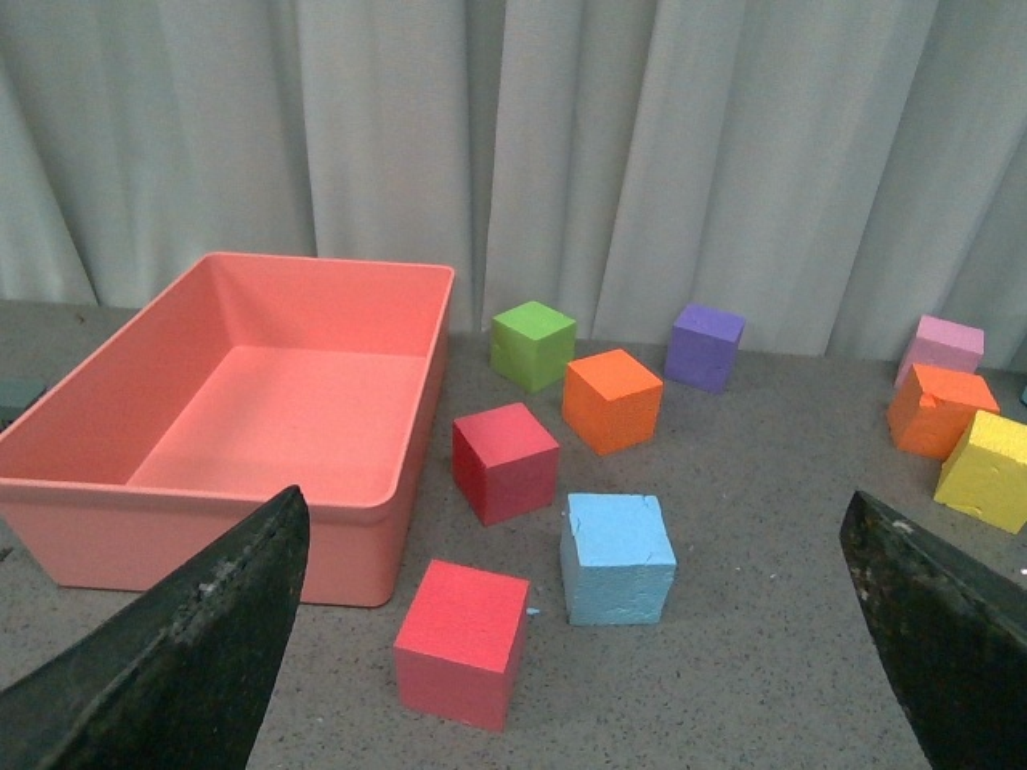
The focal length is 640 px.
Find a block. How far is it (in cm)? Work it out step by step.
Position in the image: (458, 648)
Edges: (441, 716), (477, 569)
Size in pixels = √((477 - 441)² + (716 - 569)²) = 151 px
True size ≈ 8.2 cm
Distance = focal length × true size / size in pixels = 640 × 8.2 / 151 = 34.8 cm
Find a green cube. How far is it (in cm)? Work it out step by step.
Position in the image: (533, 336)
Edges: (491, 347), (573, 347)
Size in pixels = 573 - 491 = 82 px
True size ≈ 8.3 cm
Distance = focal length × true size / size in pixels = 640 × 8.3 / 82 = 64.8 cm
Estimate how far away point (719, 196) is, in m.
0.645
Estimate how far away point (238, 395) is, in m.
0.599
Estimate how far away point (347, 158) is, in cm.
63.5
